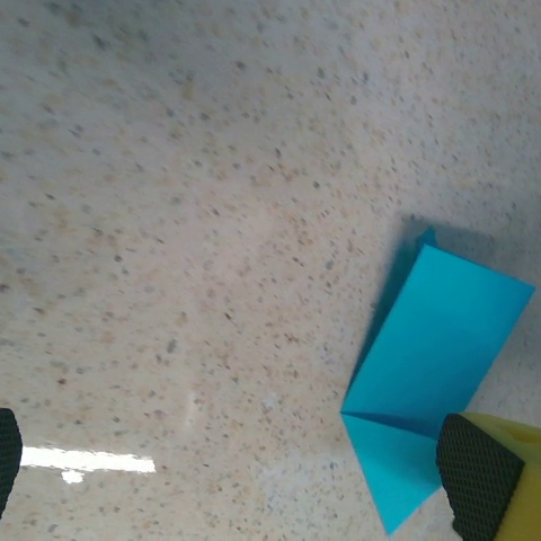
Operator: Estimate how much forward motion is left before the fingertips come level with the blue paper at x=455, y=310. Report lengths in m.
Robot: Moving straight along its axis, the tool tip reaches the level of the blue paper at x=455, y=310 after 0.137 metres.
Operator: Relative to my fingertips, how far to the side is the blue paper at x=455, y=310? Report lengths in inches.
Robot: The lateral move that lines the hand up with the blue paper at x=455, y=310 is 4.9 inches right.
